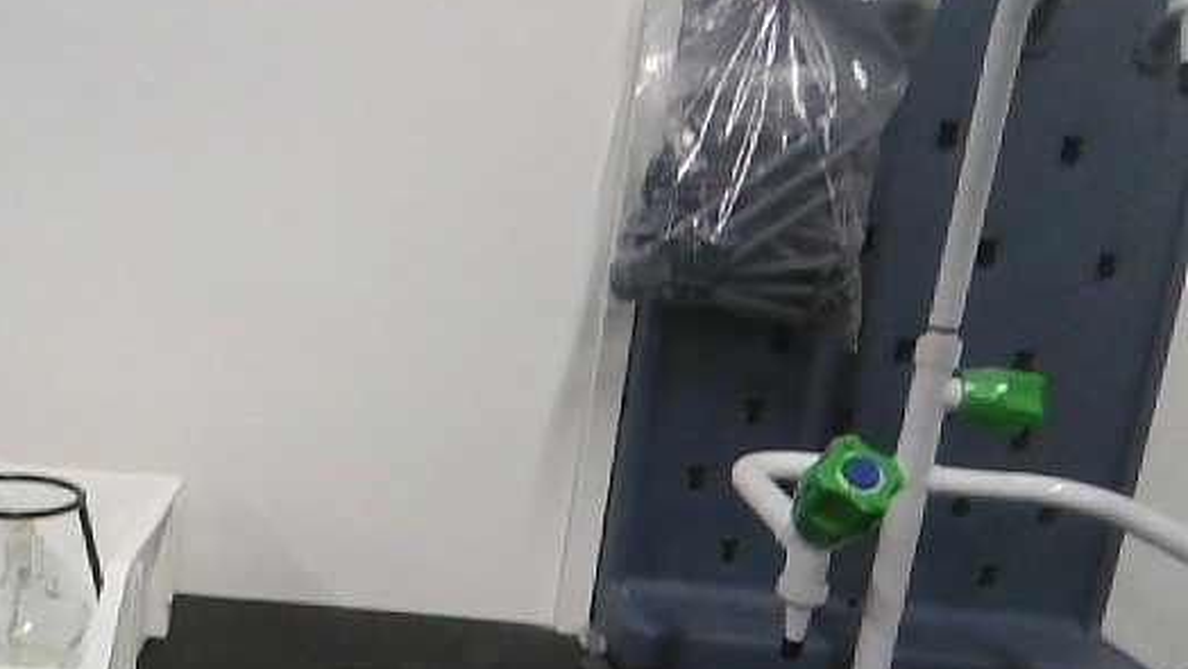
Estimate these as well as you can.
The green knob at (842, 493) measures 1.5 inches across.
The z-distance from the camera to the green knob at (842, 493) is 20.1 inches.
